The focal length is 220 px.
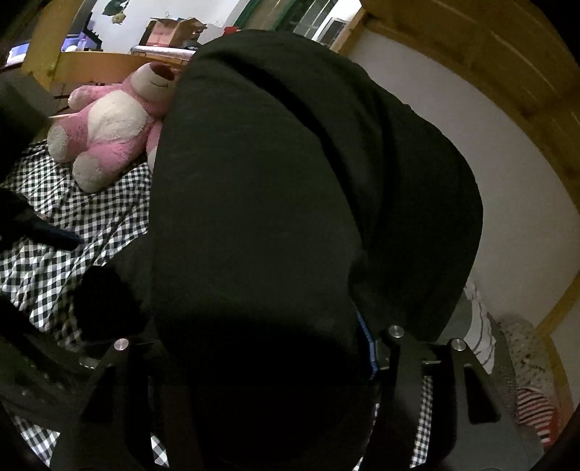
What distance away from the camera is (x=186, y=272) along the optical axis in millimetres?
70

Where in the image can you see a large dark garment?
[275,202]

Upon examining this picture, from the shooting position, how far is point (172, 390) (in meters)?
0.050

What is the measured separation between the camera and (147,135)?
1.089 ft

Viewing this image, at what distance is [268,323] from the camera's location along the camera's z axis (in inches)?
2.67

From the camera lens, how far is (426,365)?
0.068 meters

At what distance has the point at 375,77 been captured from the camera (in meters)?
0.845
